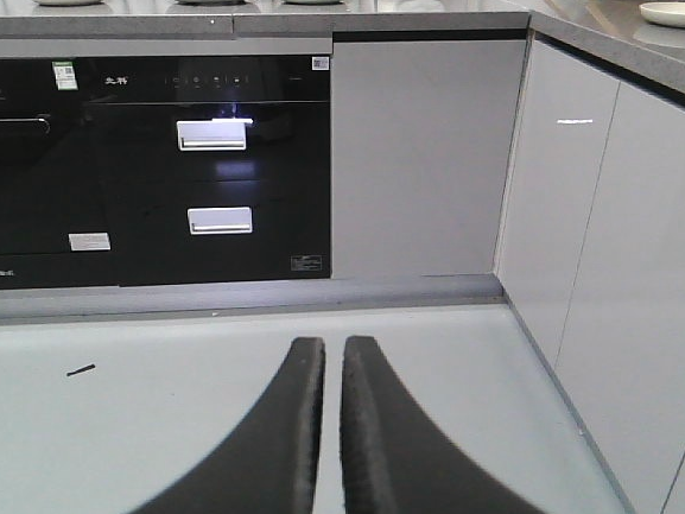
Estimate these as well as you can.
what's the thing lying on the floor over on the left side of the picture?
it's a small, thin, dark object, but i can't tell exactly what it is.
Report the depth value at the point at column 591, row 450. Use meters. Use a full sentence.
The point at column 591, row 450 sits 1.25 m from the camera.
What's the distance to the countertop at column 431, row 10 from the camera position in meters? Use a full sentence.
The range from the camera to the countertop at column 431, row 10 is 1.36 m.
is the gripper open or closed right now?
nearly closed, just a small gap
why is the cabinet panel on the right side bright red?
it's not red, it's light grey
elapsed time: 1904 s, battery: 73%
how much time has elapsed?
1904 s
